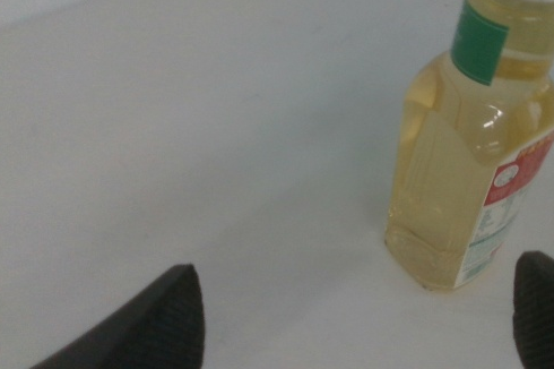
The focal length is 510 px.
Query: You're trying to reach the bottle located at (483, 114). Move left or right?
Result: Right.
Query: how far ahead along the gripper direction is the bottle located at (483, 114)
(Unit: centimeters)
Result: 10.3cm.
Query: Vertical misalignment, gripper frame, to the bottle located at (483, 114): how much and which way, in centimeters?
Result: Up by 1.6cm.
